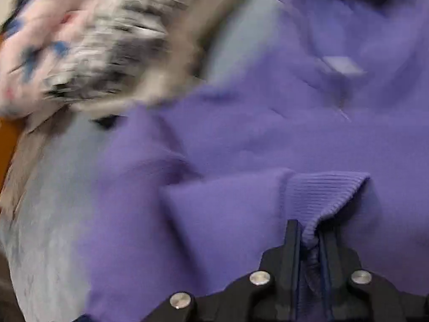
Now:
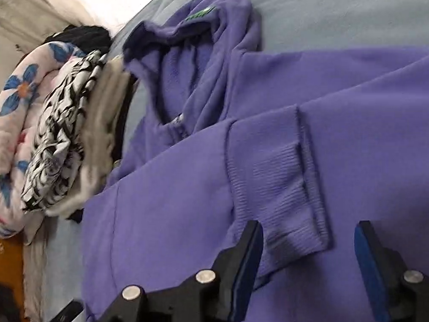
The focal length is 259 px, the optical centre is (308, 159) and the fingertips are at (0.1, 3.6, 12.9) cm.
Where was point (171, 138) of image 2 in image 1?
[318, 81]
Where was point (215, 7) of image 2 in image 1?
out of view
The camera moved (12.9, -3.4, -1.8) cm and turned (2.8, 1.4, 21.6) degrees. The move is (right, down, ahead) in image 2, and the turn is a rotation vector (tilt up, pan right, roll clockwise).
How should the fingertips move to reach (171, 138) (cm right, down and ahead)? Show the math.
In image 1: (318, 81)
Lens distortion: too large to triangulate
Depth by eye ≈ 23.8 cm
Right of the camera ≈ -14.0 cm
Down from the camera ≈ -2.1 cm
From the fingertips = (right, down, depth) - fingertips = (-14.0, -2.1, 23.8) - (0.1, 3.6, 12.9) = (-14.1, -5.7, 10.9) cm
Would the fingertips close on that exact spot? no
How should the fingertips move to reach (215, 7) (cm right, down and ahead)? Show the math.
In image 1: out of view, so can't triangulate
Depth by eye ≈ 24.1 cm
Right of the camera ≈ -10.5 cm
Down from the camera ≈ -17.1 cm
From the fingertips = (right, down, depth) - fingertips = (-10.5, -17.1, 24.1) - (0.1, 3.6, 12.9) = (-10.6, -20.7, 11.2) cm
Would the fingertips close on that exact spot? no
